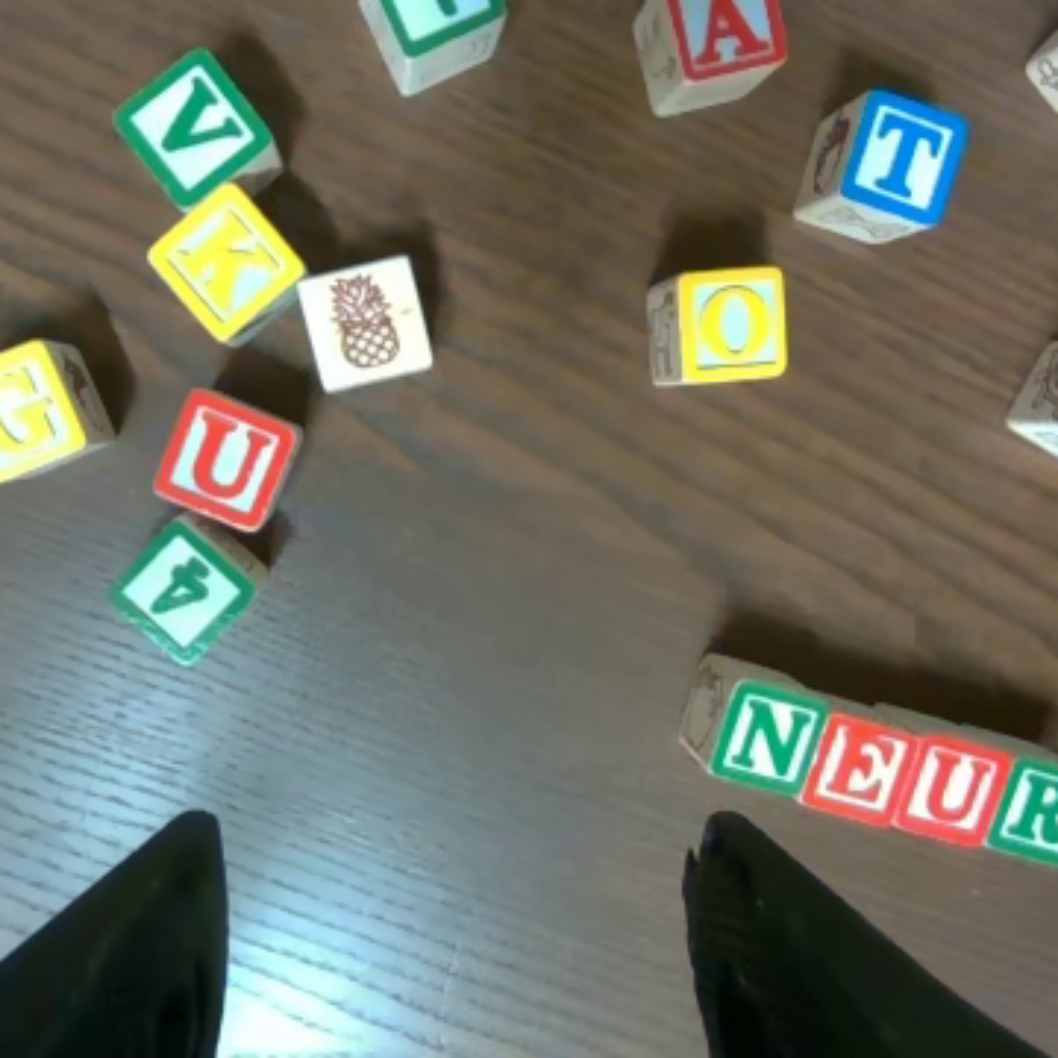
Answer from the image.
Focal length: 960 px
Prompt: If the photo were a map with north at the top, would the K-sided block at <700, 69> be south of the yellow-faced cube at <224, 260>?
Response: no

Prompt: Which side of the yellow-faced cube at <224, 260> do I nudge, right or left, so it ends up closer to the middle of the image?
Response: left

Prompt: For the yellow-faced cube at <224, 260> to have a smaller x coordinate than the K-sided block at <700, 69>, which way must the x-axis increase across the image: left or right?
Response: right

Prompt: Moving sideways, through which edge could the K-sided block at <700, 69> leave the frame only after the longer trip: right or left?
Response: left

